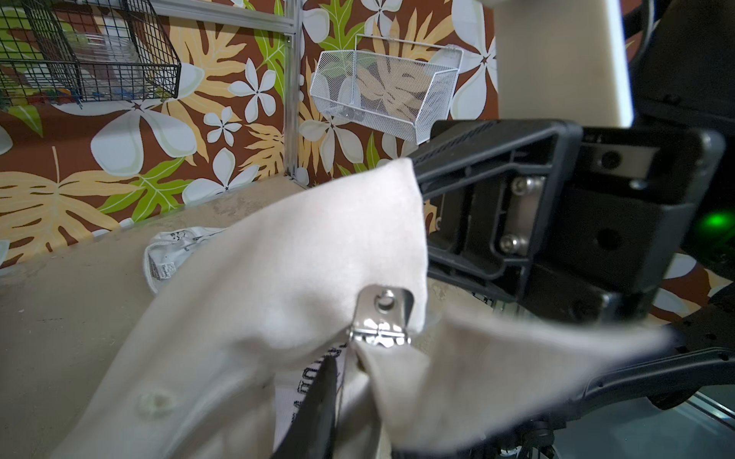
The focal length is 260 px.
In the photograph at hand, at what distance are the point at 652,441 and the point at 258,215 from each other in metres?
0.70

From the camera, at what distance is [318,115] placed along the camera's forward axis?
0.76 metres

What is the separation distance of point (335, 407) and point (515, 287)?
79 mm

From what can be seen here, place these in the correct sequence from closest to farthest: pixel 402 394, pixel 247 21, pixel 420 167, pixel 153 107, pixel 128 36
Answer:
pixel 402 394 < pixel 420 167 < pixel 128 36 < pixel 153 107 < pixel 247 21

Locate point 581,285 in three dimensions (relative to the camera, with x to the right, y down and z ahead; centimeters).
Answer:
(7.3, 1.9, 8.7)

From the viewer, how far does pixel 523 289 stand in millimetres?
103

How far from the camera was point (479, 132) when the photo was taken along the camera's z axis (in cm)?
9.8

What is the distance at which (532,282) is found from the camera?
3.96 inches

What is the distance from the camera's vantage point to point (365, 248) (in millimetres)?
82

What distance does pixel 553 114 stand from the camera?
107 mm

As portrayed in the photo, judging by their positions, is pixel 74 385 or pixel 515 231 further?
pixel 74 385

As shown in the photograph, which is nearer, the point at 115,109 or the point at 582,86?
the point at 582,86

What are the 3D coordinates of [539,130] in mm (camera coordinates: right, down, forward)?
(57, -29, 83)

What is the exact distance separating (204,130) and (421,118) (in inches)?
20.64

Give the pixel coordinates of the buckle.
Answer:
(381,314)

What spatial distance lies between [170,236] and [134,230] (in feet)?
0.44

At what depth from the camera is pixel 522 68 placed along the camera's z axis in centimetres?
10.9

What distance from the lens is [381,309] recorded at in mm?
81
